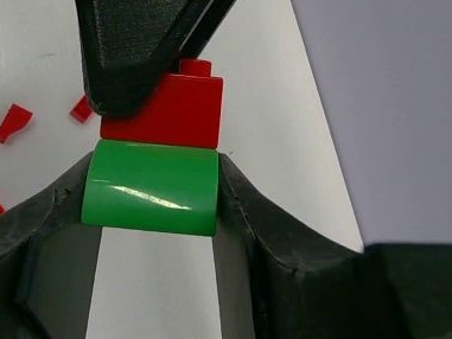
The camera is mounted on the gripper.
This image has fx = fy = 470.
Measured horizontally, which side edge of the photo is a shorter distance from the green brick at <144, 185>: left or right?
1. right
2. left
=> 2.
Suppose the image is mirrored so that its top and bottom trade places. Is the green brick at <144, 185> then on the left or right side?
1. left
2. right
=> 1.
